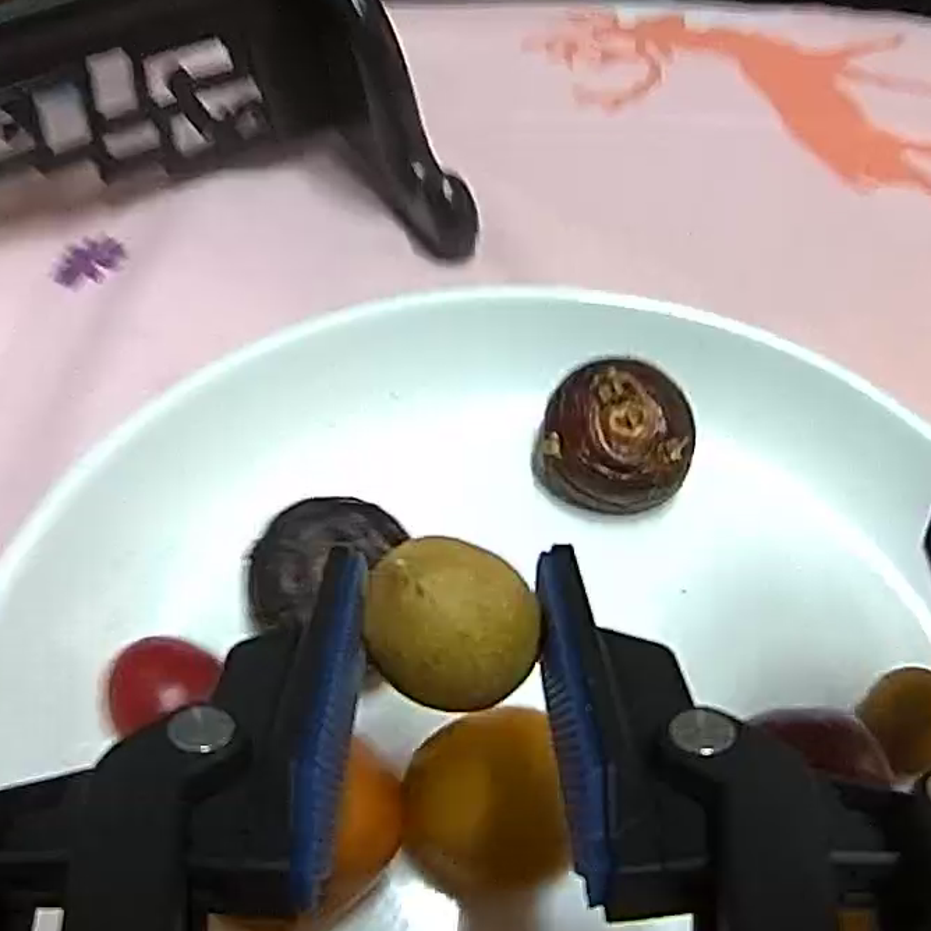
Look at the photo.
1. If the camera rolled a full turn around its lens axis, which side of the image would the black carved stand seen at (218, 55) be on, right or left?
Left.
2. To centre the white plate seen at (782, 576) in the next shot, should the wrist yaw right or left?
Right.
